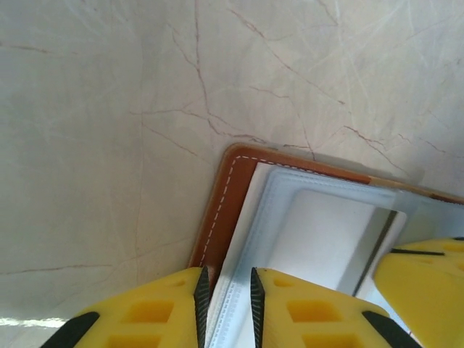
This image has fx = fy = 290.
Input: which vertical way in the frame should the gripper move to stay clear of the brown cover at pixel x=221, y=210? Answer in JSON.
Output: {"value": "down"}
Input: In image coordinates, must the pocket page at pixel x=235, y=290 move up or down to reach the brown cover at pixel x=221, y=210? Answer in JSON.
Output: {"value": "up"}
